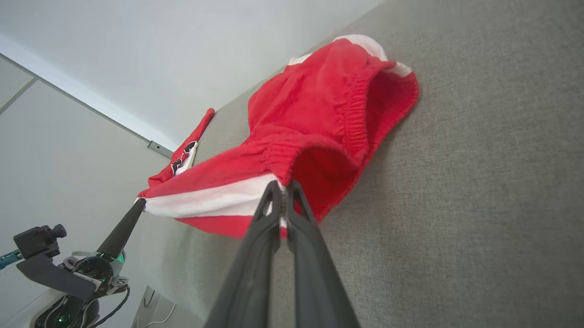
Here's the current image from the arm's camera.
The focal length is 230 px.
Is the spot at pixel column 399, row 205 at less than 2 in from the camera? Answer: no
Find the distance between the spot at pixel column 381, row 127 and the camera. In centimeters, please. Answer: Estimated at 16.5 cm.
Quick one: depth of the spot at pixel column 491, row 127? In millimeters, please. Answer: Estimated at 115 mm.
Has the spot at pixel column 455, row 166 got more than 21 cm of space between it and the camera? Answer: no
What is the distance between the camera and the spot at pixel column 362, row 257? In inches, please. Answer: Around 5.8 in.
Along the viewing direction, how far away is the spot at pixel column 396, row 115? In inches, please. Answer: Approximately 6.3 in.
